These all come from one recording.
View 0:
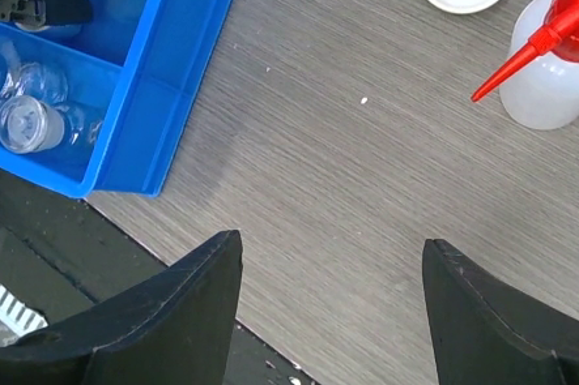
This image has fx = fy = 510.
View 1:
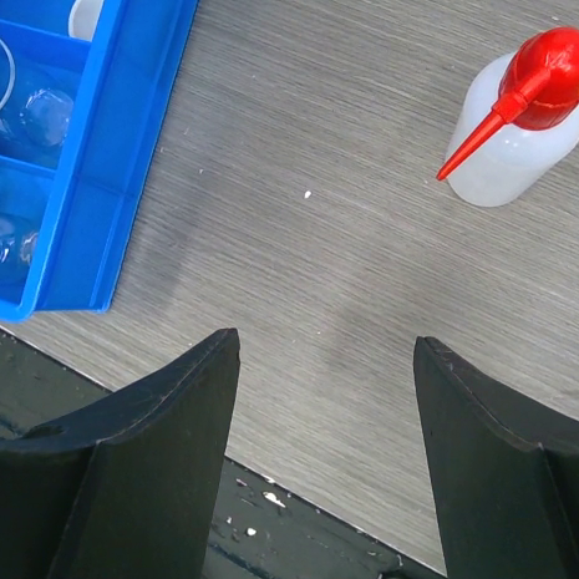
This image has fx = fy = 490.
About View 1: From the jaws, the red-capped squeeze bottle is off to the right as seen in the photo.
